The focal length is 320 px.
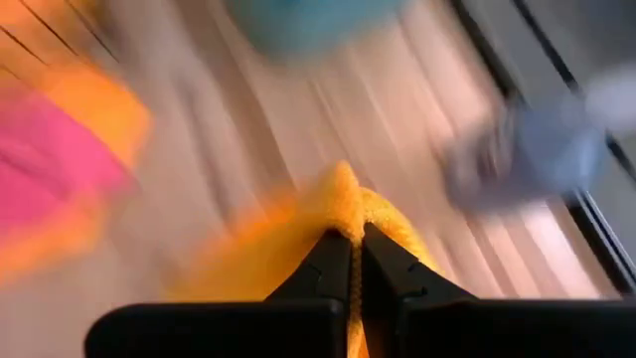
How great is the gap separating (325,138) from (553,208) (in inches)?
12.20

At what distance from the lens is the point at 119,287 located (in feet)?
1.041

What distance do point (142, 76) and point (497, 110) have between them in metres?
0.468

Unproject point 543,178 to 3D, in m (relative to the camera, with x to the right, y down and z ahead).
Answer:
(0.192, -0.001, 0.280)

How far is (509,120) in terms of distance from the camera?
310 mm

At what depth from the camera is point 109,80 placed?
1.247ft

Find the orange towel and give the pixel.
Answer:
(342, 203)

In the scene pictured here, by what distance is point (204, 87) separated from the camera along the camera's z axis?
39.7 cm

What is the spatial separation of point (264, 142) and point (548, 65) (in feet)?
1.469

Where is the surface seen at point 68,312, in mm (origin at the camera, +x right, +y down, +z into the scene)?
(-243, 127, 305)

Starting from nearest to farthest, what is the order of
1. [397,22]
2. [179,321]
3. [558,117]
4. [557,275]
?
[179,321]
[558,117]
[557,275]
[397,22]

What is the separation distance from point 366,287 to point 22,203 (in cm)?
38.7

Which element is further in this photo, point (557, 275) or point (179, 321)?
point (557, 275)

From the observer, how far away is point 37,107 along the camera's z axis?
1.155 feet

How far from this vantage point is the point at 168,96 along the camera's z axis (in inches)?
15.24

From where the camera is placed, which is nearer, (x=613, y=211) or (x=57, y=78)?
(x=57, y=78)

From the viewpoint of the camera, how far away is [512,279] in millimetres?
380

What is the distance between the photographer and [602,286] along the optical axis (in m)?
0.395
